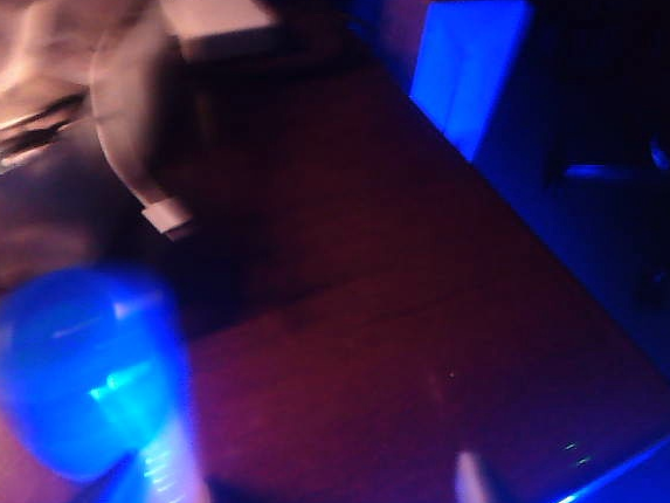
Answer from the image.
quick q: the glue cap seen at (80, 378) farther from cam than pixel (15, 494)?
no

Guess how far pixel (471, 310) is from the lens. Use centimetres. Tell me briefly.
Pixel (471, 310) appears at a camera distance of 31.2 cm.

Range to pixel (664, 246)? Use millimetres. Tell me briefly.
The estimated depth of pixel (664, 246) from the camera is 1340 mm.

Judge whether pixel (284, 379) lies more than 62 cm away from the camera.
no

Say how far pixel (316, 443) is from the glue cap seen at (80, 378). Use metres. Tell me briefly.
Going straight from pixel (316, 443) to the glue cap seen at (80, 378) covers 0.153 m.

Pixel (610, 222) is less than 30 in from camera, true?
no

